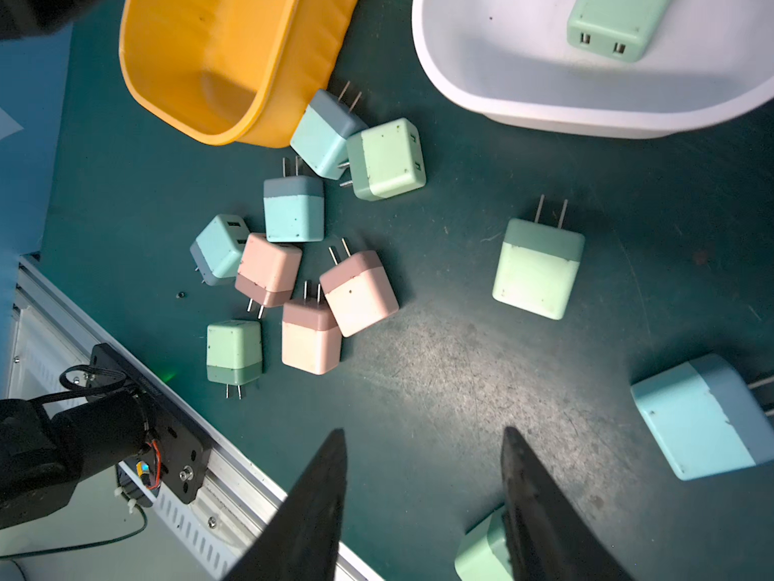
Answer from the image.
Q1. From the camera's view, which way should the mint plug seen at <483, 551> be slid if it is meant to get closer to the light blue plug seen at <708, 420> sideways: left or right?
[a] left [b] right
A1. b

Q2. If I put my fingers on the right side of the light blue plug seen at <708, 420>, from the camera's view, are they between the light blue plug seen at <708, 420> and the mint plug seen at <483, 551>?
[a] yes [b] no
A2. b

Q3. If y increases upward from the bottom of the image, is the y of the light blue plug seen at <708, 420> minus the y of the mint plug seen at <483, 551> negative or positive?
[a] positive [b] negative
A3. a

